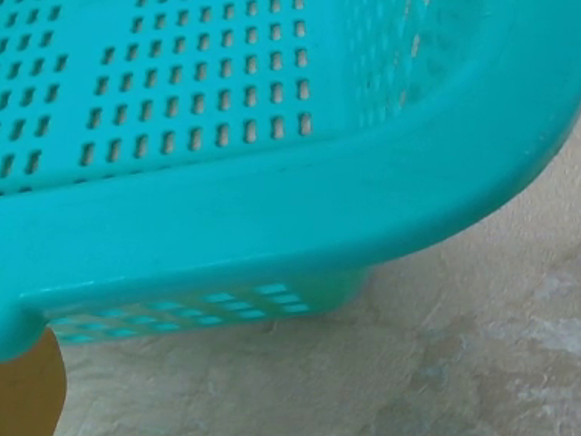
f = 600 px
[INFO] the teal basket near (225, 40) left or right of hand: Left.
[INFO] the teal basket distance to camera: 23 cm.
